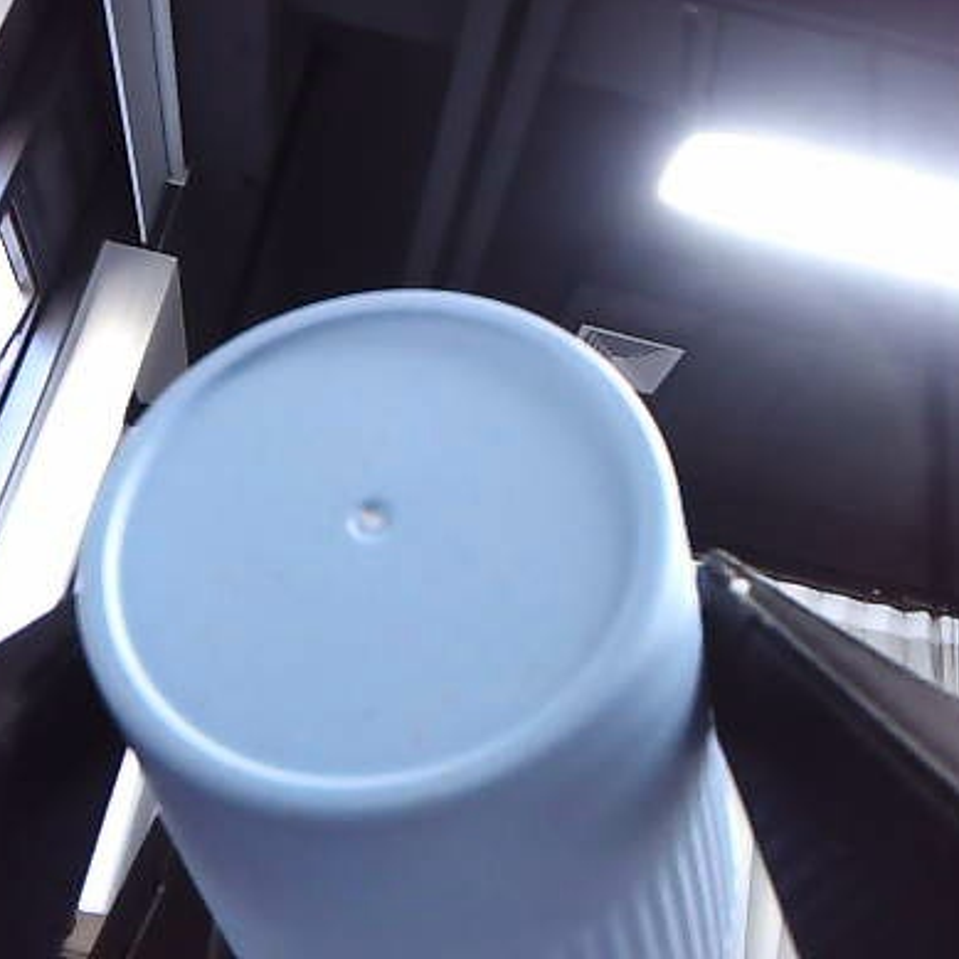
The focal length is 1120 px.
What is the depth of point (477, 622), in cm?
9.3
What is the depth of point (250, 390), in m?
0.113
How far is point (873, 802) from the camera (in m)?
0.091
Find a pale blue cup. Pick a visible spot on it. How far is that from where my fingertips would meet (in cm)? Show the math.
Where the fingertips would meet: pixel (419, 595), depth ≈ 13.3 cm
Pale blue cup: pixel (388, 600), depth ≈ 9.5 cm
Ahead = object depth - fingertip depth = 9.5 - 13.3 = -3.8 cm
Right of the fingertips ≈ -0.3 cm
Down from the fingertips ≈ -0.7 cm
Distance = sqrt(ahead^2 + right^2 + down^2) = sqrt((-3.8)^2 + (-0.3)^2 + (-0.7)^2) = 3.9 cm
